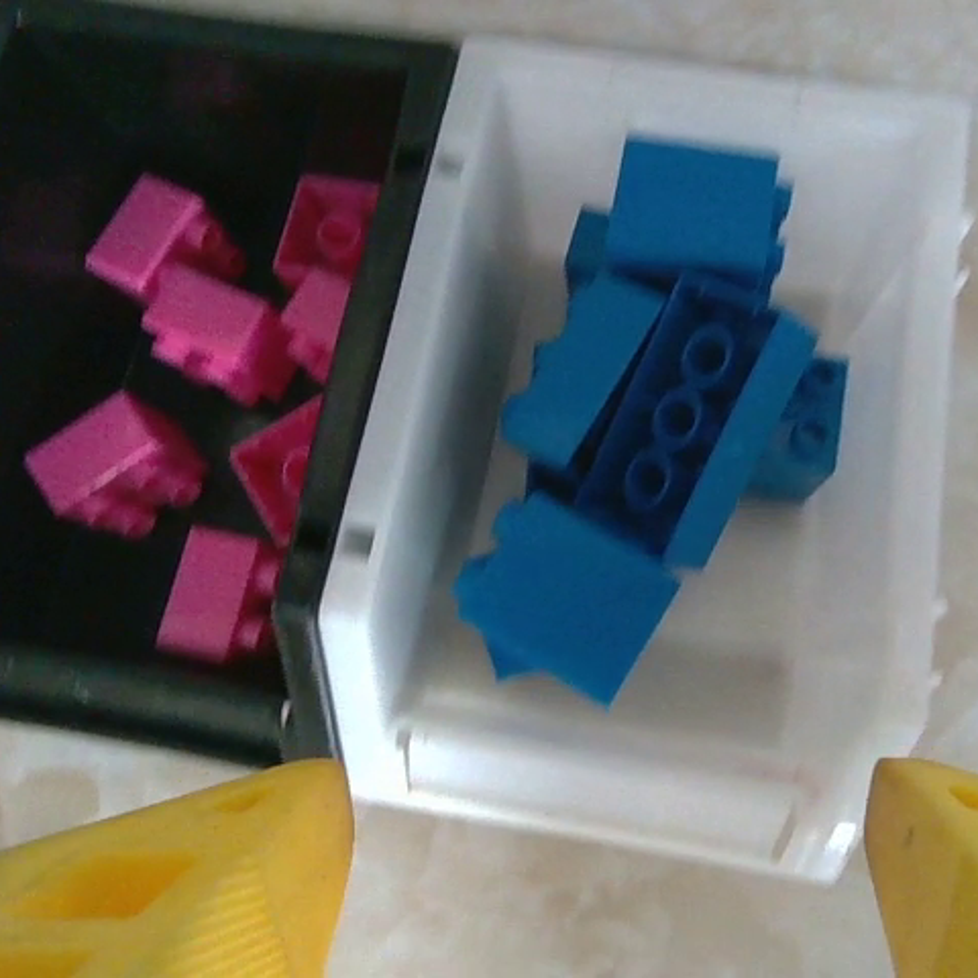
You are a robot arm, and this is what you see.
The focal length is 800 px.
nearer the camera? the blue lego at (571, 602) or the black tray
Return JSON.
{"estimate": "blue lego"}
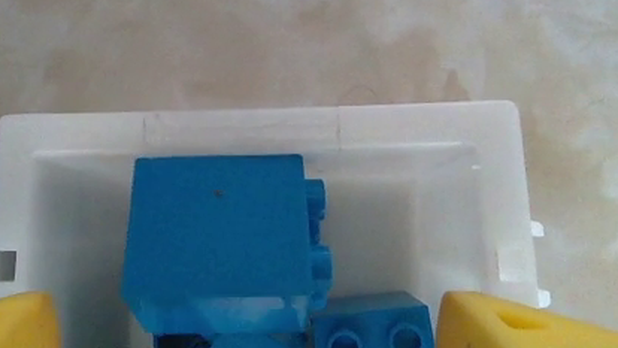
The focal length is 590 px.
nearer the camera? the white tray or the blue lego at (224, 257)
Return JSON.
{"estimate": "blue lego"}
